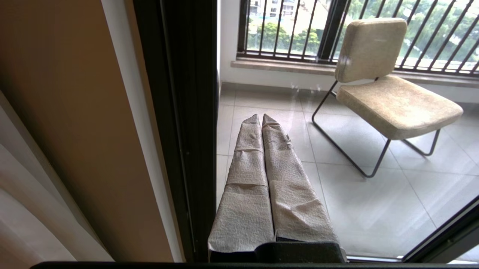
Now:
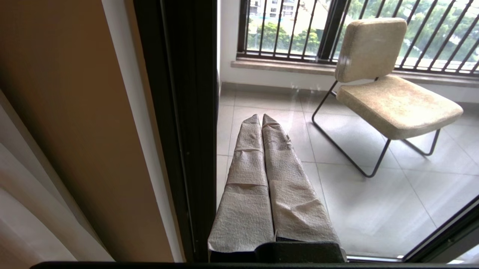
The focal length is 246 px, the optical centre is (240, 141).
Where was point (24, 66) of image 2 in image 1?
[24, 66]
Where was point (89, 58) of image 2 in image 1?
[88, 59]
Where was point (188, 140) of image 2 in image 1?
[187, 140]
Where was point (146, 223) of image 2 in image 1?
[146, 223]
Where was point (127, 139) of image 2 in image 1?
[127, 140]
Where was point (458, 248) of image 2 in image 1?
[458, 248]
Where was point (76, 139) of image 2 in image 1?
[76, 139]
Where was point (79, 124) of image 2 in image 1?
[79, 124]
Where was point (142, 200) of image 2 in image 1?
[141, 200]
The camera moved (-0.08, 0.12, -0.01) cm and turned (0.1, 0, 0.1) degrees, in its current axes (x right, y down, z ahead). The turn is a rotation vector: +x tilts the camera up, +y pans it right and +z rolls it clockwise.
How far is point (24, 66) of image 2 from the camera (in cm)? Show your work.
Same point in image 1: (24, 66)
Lens distortion: small
Without the rotation = (24, 66) rotated by (-0.1, 0, -0.1) degrees = (24, 67)
Shift in y = 67 - 66 = 1 px, too small to triangulate
Depth by eye ~ 35.4 cm
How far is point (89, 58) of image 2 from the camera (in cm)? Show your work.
Same point in image 1: (88, 59)
Lens distortion: small
Without the rotation = (88, 59) rotated by (-0.1, 0, -0.1) degrees = (88, 60)
Shift in y = 60 - 58 = 2 px, too small to triangulate
Depth by eye ~ 34.0 cm
